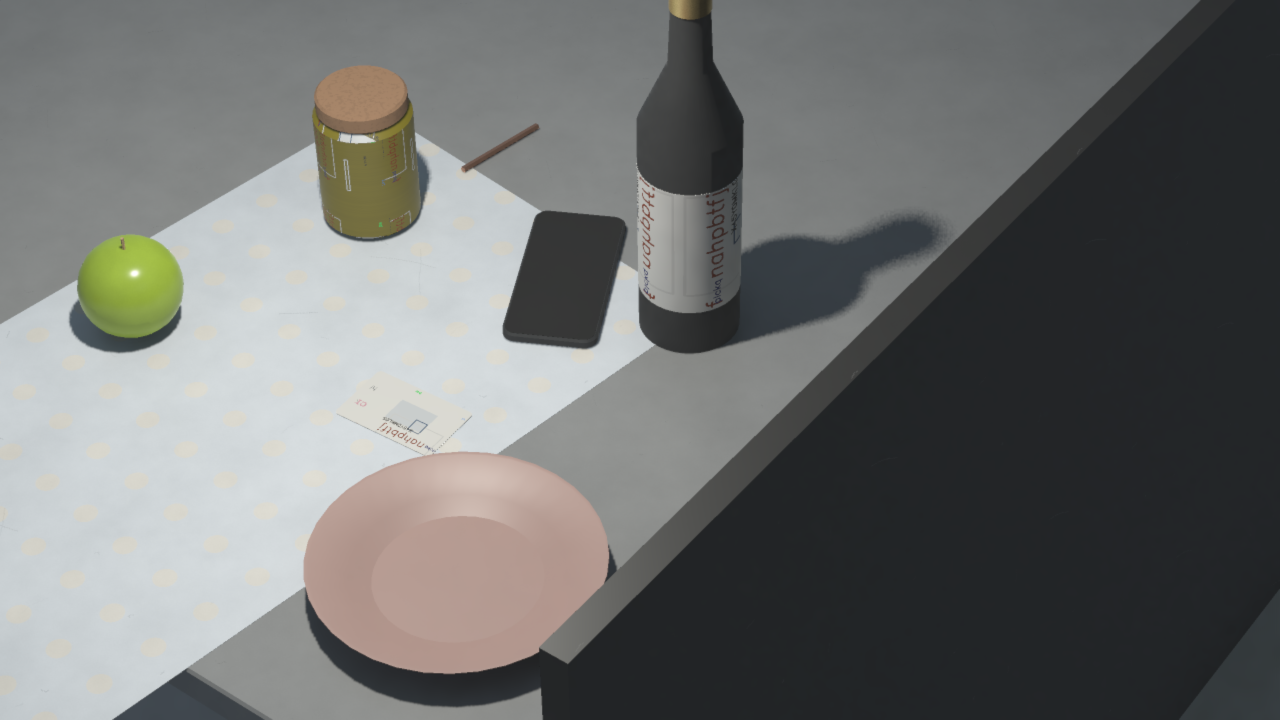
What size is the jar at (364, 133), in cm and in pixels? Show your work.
Physical span ≈ 13.3 cm
Endpoints: (357, 66), (376, 237)
Apparent span = √((376 − 357)² + (237 − 66)²) = 172 px
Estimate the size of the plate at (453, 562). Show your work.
Physical span ≈ 20.4 cm
Endpoints: (304, 575), (607, 549)
Apparent span = √((607 − 304)² + (575 − 549)²) = 304 px
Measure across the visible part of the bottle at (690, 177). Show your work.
Physical span ≈ 7.4 cm
Endpoints: (637, 177), (742, 177)
Apparent span = 742 − 637 = 105 px
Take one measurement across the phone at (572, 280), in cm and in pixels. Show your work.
Physical span ≈ 7.4 cm
Endpoints: (520, 267), (610, 290)
Apparent span = √((610 − 520)² + (290 − 267)²) = 93 px
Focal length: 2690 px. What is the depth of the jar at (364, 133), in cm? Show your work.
Depth = focal length × physical span / apparent span = 2690 × 13.3 / 172 = 208.0 cm
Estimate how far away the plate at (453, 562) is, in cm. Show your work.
Depth = focal length × physical span / apparent span = 2690 × 20.4 / 304 = 180.5 cm
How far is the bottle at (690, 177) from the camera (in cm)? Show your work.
Depth = focal length × physical span / apparent span = 2690 × 7.4 / 105 = 189.6 cm
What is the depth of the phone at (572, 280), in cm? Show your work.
Depth = focal length × physical span / apparent span = 2690 × 7.4 / 93 = 214.0 cm
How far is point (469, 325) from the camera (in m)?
2.023
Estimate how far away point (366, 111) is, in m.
2.026
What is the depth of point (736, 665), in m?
1.653
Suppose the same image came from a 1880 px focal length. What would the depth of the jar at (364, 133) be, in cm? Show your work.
Depth = focal length × physical span / apparent span = 1880 × 13.3 / 172 = 145.4 cm
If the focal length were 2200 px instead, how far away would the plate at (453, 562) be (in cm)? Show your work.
Depth = focal length × physical span / apparent span = 2200 × 20.4 / 304 = 147.6 cm
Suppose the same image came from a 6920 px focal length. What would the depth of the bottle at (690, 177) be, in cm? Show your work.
Depth = focal length × physical span / apparent span = 6920 × 7.4 / 105 = 487.7 cm
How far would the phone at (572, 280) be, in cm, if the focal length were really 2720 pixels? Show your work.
Depth = focal length × physical span / apparent span = 2720 × 7.4 / 93 = 216.4 cm
